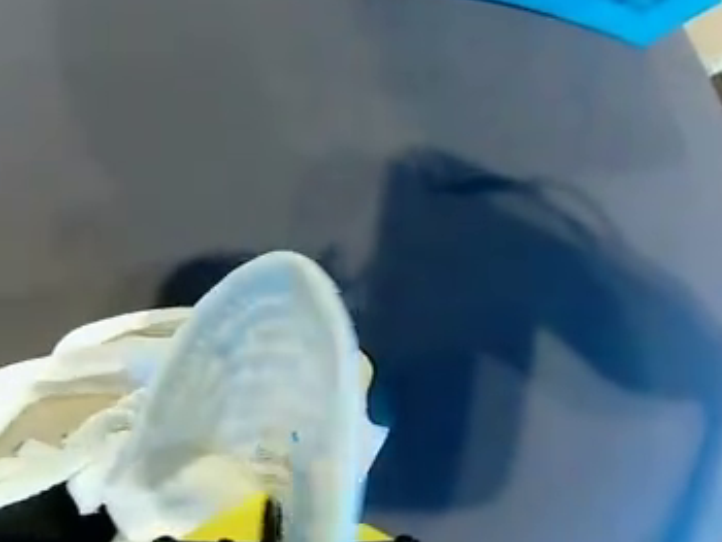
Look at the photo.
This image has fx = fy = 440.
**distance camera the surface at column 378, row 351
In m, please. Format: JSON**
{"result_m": 0.193}

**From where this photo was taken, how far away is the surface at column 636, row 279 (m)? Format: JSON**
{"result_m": 0.280}

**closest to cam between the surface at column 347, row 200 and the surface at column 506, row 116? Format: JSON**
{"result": "surface at column 347, row 200"}

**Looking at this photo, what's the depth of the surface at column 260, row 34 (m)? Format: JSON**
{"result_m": 0.199}

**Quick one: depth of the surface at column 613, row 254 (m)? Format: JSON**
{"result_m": 0.271}

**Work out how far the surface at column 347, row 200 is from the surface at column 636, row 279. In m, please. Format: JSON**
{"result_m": 0.231}

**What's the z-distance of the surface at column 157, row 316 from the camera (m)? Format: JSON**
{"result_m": 0.150}

